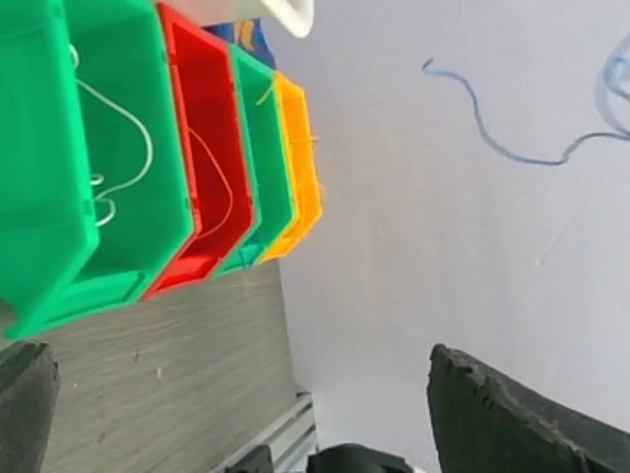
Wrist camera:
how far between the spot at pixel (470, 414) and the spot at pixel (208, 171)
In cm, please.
They're about 41.9 cm apart.
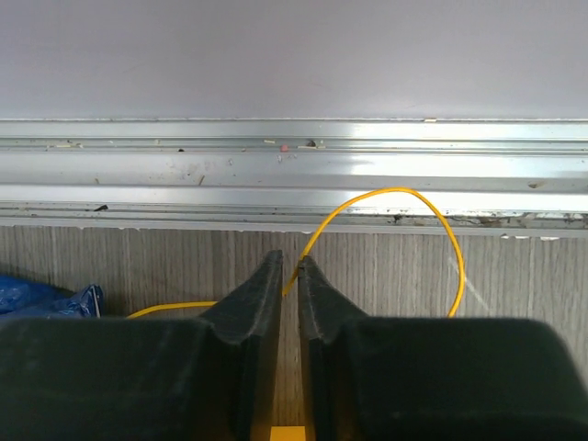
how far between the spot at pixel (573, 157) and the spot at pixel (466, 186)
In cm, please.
They're about 6.4 cm apart.
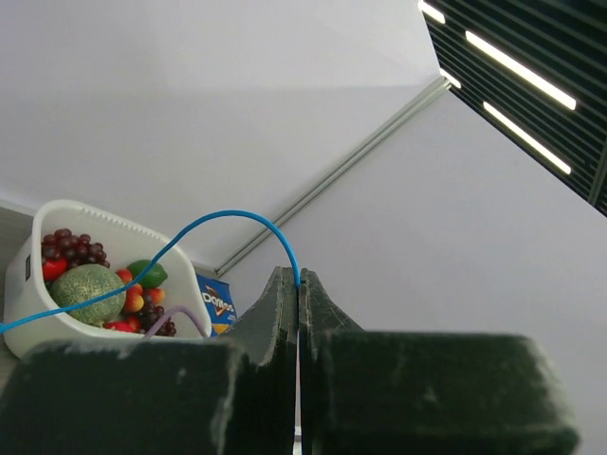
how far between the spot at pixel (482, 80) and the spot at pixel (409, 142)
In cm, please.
They're about 287.3 cm apart.
